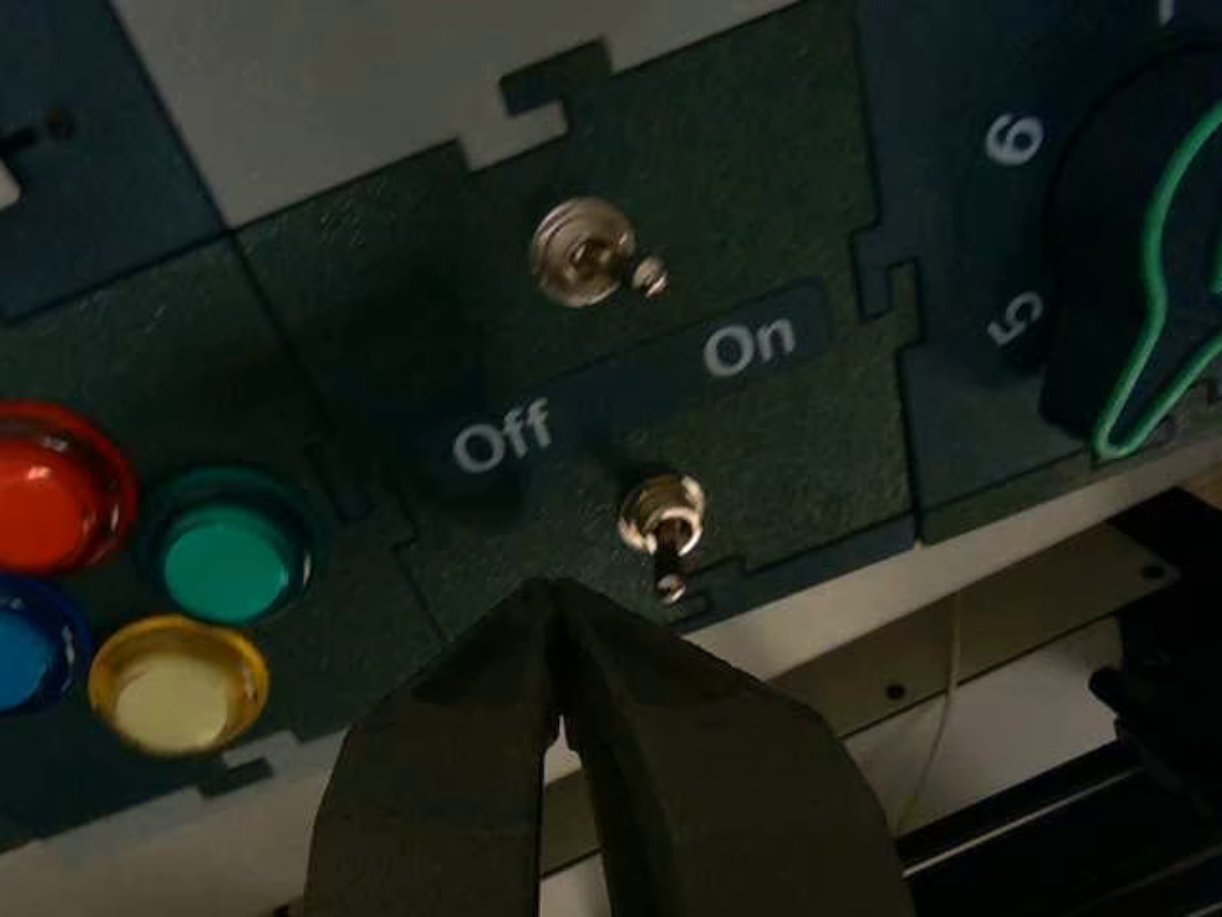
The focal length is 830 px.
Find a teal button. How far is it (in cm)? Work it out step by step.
Position in the image: (235, 558)
Opposite edges: (182, 516), (274, 608)
Apparent span = sqrt((274 - 182)^2 + (608 - 516)^2) = 130 px
Real span: about 2.3 cm
Distance = focal length * real span / apparent span = 830 * 2.3 / 130 = 14.7 cm
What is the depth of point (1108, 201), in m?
0.13
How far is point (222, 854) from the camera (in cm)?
27.6
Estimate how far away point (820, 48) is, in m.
0.12
